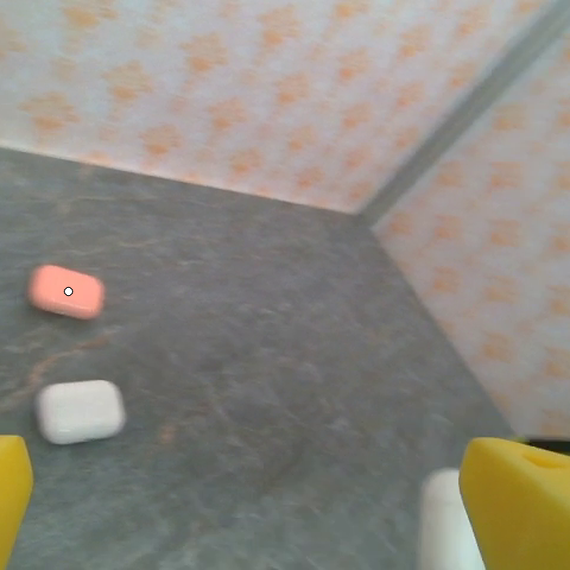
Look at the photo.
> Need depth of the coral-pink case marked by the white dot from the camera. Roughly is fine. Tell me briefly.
The coral-pink case marked by the white dot sits about 16 inches away.
